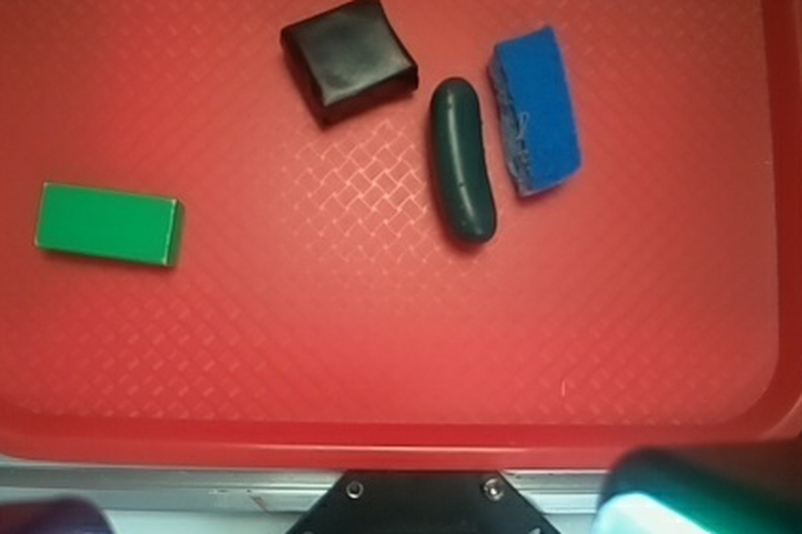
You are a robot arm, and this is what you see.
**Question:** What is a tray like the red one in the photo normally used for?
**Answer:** Carrying or holding items

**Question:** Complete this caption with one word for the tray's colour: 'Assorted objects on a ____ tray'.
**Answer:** Red

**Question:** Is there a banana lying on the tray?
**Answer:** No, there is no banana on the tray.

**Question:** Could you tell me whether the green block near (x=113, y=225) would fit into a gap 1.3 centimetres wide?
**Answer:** no

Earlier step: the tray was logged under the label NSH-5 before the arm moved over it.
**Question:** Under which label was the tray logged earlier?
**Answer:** NSH-5

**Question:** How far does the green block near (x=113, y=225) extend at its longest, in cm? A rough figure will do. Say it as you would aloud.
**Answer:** six centimetres

